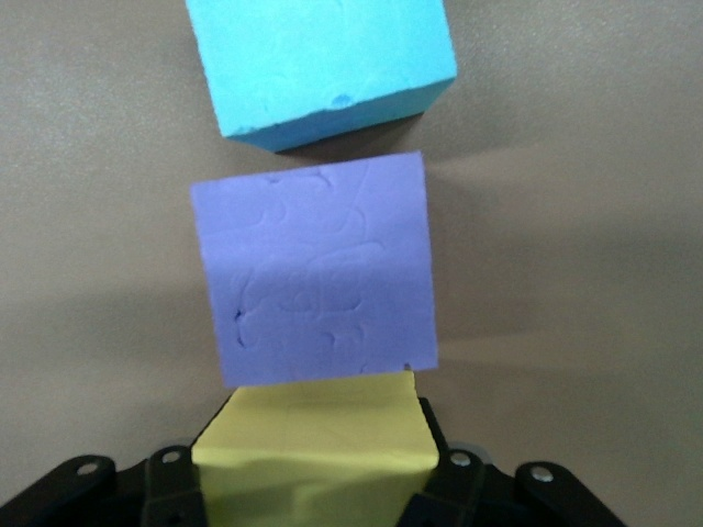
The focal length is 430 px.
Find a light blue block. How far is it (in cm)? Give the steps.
Position in the image: (301, 71)
Opposite edges: (205, 75), (455, 75)
Size in pixels = 455 - 205 = 250 px
Real size ≈ 6.2 cm
Distance from the camera = focal length * real size / size in pixels = 430 * 6.2 / 250 = 10.7 cm
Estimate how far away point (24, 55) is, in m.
0.157
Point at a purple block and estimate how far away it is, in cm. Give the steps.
Position in the image: (315, 253)
Opposite edges: (209, 289), (430, 259)
Size in pixels = sqrt((430 - 209)^2 + (289 - 259)^2) = 223 px
Real size ≈ 5.9 cm
Distance from the camera = focal length * real size / size in pixels = 430 * 5.9 / 223 = 11.4 cm
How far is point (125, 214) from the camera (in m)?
0.168
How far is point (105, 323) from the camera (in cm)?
17.7
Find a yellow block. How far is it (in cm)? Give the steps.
Position in the image: (335, 452)
Opposite edges: (201, 468), (434, 445)
Size in pixels = sqrt((434 - 201)^2 + (468 - 445)^2) = 234 px
Real size ≈ 6.2 cm
Distance from the camera = focal length * real size / size in pixels = 430 * 6.2 / 234 = 11.4 cm
